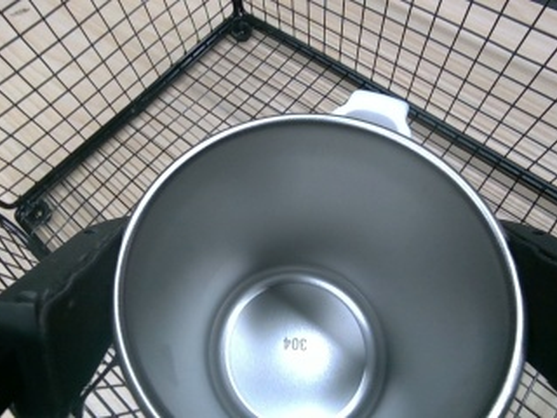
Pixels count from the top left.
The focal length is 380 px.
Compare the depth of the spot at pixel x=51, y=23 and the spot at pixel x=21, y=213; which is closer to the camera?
Should be the spot at pixel x=21, y=213.
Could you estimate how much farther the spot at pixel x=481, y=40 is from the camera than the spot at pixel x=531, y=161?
0.037 meters behind.
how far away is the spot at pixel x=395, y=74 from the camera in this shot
About 0.238 meters from the camera.
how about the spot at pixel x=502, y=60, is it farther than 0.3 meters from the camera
No
